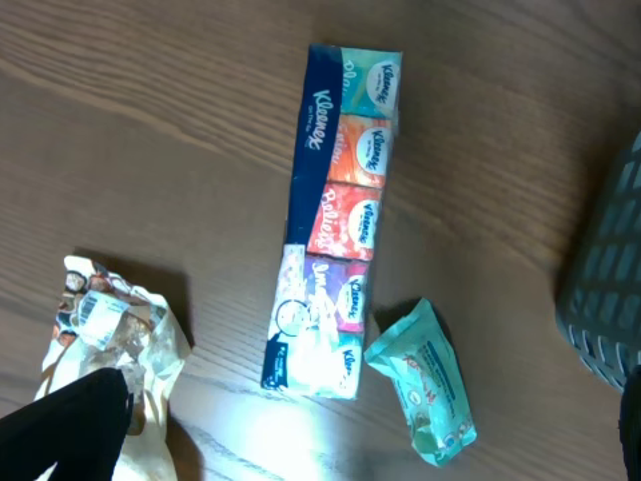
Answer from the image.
<question>Which way should someone move the wrapper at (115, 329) so it appears centred left-to-right in the photo, with the camera unchanged?</question>
<answer>Right.</answer>
<question>In terms of the image's left and right, which way does the wrapper go to reach the teal pouch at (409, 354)?</question>
<answer>Right.</answer>
<question>For reaching the teal pouch, does the Kleenex tissue pack go up or down in the picture?</question>
<answer>Down.</answer>
<question>If the robot picked up the Kleenex tissue pack, would it need to carry it left or right to reach the wrapper?</question>
<answer>Left.</answer>
<question>Compared with the Kleenex tissue pack, is the wrapper down or up in the picture?</question>
<answer>Down.</answer>
<question>Would you say the Kleenex tissue pack is wider than 10 cm?</question>
<answer>No.</answer>
